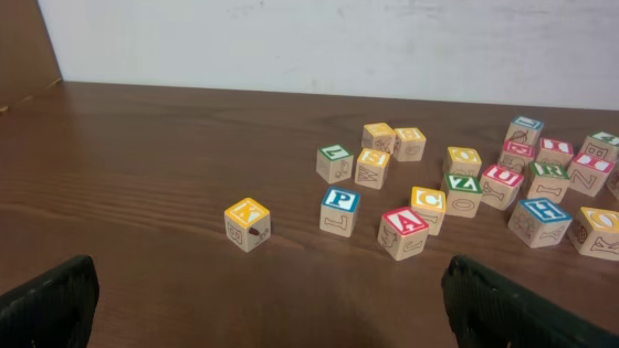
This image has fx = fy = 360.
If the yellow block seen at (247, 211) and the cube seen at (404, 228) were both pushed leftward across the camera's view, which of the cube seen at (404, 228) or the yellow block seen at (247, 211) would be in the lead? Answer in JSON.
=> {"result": "the yellow block"}
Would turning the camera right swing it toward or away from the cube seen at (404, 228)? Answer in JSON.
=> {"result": "toward"}
